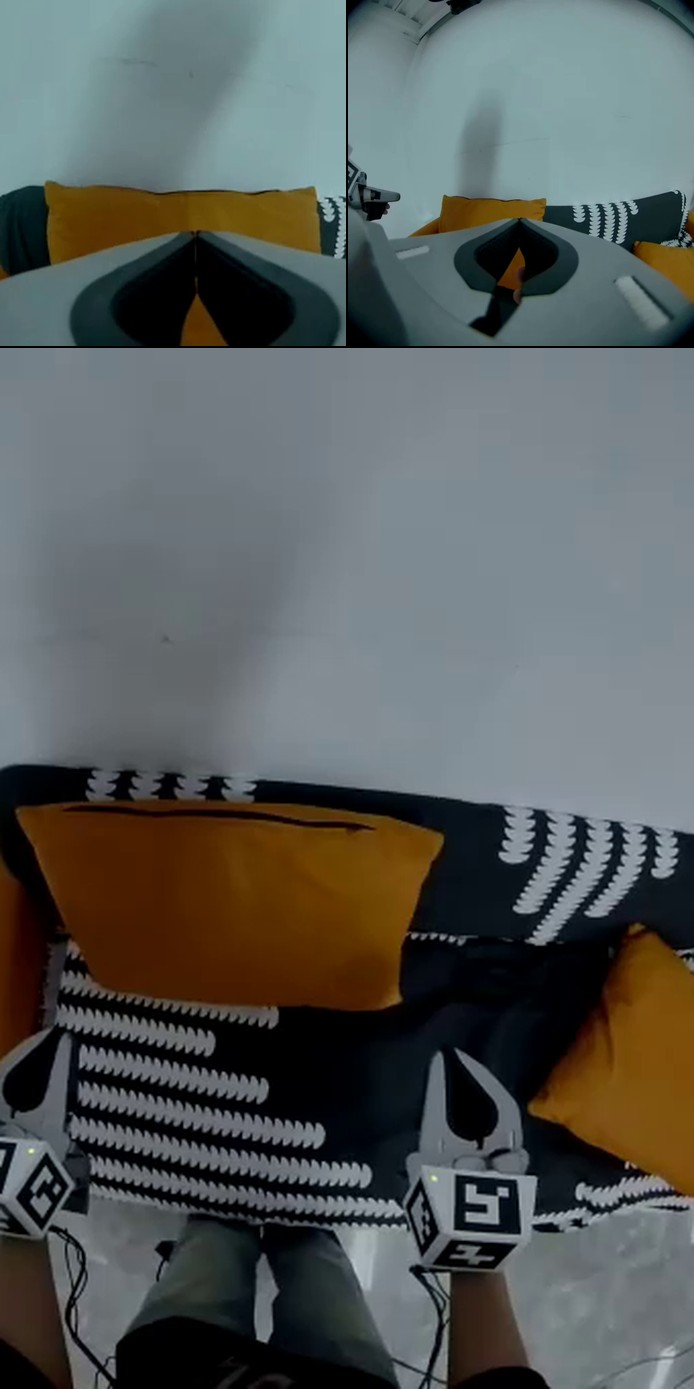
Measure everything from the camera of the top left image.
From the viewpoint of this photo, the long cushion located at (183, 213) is 374 millimeters away.
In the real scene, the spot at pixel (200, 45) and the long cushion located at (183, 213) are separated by 319 millimeters, point to point.
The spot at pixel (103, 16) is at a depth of 333 millimeters.
